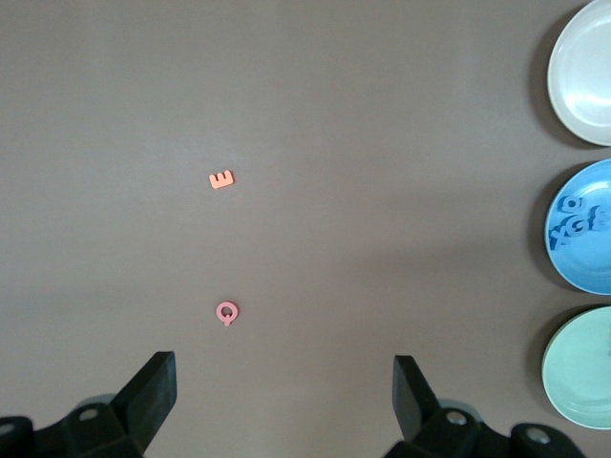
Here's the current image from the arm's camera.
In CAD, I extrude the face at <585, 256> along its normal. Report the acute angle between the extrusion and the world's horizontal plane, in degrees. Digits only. 87
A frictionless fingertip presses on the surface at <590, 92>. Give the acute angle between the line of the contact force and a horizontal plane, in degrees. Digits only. 89
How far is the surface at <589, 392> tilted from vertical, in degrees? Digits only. 88
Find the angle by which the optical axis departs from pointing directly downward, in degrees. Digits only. 8
